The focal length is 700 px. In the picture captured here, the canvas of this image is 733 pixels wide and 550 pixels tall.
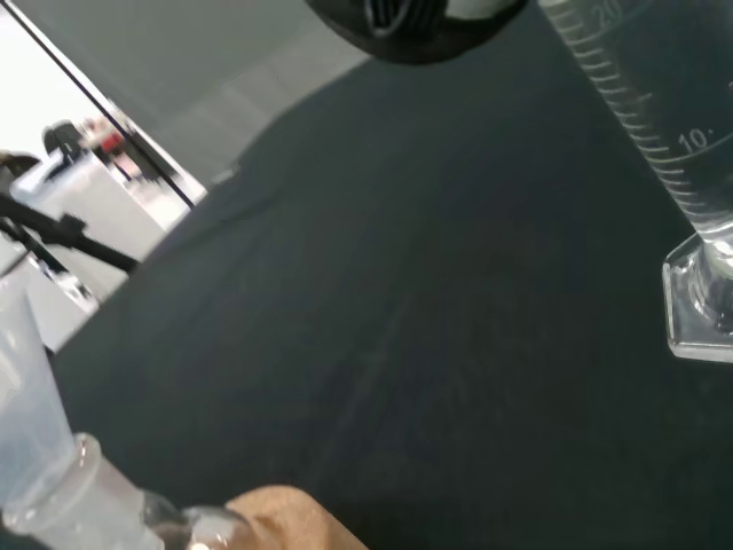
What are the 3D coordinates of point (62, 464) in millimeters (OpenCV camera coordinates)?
(-70, 43, 161)

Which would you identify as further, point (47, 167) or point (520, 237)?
point (47, 167)

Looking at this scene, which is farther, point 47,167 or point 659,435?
point 47,167

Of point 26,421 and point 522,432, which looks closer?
point 26,421

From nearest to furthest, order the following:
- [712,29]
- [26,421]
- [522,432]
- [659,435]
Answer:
[712,29]
[26,421]
[659,435]
[522,432]

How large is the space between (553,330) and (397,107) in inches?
15.75

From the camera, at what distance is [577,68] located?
0.420 m

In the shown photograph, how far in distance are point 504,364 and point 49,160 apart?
9.383ft

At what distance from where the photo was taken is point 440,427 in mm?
243

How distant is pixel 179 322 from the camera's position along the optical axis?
0.517 m

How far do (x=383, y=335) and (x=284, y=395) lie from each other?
0.057 m

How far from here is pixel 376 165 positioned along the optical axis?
51.9 cm

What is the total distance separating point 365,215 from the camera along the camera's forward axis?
45.0 centimetres

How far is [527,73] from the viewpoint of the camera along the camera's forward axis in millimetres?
468

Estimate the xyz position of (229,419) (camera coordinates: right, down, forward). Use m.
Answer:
(-0.069, 0.071, 0.347)

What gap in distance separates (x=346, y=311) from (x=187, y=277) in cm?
28.0

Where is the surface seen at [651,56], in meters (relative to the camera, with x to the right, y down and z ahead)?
(0.052, -0.041, 0.130)

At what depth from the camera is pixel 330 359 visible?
1.084 ft

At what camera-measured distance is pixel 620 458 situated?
0.620ft

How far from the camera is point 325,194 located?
54.2 centimetres

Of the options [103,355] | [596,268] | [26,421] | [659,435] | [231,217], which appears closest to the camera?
[26,421]

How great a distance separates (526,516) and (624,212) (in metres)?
0.134

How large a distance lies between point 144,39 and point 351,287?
1.200 m
